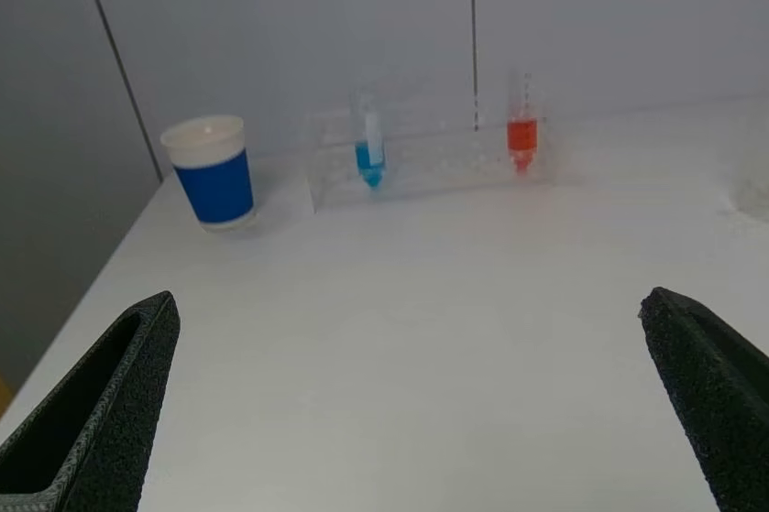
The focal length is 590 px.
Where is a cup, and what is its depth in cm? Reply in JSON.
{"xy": [203, 143], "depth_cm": 53.1}
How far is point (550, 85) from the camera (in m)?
0.69
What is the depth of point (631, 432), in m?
0.32
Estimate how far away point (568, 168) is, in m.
0.60
